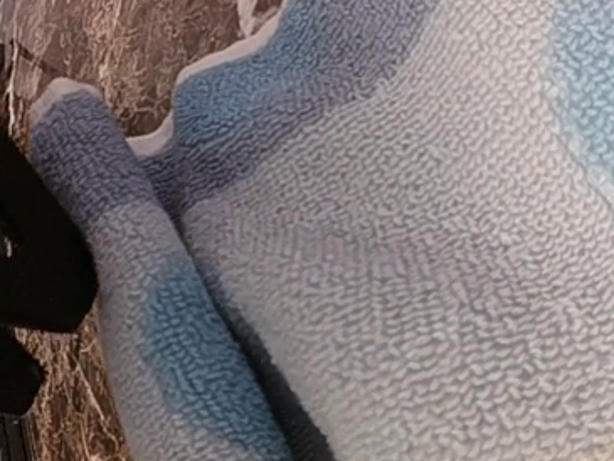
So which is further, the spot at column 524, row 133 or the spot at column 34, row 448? the spot at column 34, row 448
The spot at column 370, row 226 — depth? about 81 millimetres
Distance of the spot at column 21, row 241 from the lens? about 93 millimetres
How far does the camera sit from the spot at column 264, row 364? about 86 millimetres
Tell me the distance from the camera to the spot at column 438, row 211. about 75 millimetres
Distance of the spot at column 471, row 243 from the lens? about 70 millimetres
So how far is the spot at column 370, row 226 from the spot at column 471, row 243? about 16 millimetres
